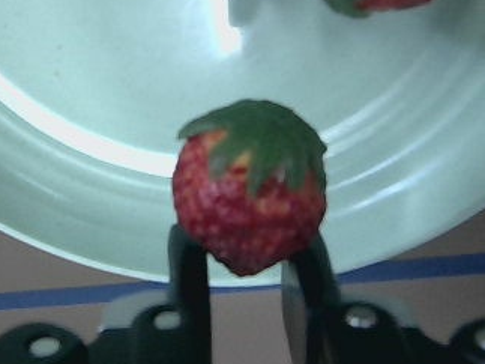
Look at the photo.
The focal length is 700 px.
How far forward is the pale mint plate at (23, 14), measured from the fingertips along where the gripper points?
0.041 m
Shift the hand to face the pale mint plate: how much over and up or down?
0.059 m to the left and 0.053 m up
